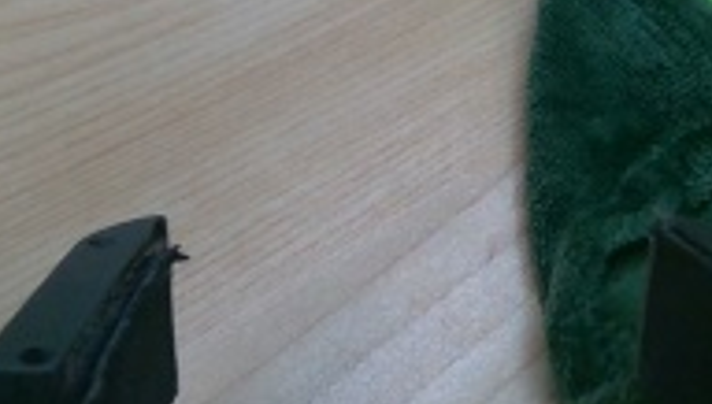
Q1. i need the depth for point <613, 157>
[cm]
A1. Around 15.8 centimetres.

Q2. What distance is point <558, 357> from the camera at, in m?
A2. Roughly 0.145 metres from the viewpoint.

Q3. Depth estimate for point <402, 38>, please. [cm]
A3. It's about 18.4 centimetres away.

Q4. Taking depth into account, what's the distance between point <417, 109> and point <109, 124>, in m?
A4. 0.065 metres

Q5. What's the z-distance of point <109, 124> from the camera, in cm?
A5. Point <109, 124> sits about 16.7 centimetres away.

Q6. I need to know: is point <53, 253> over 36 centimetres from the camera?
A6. Nope.

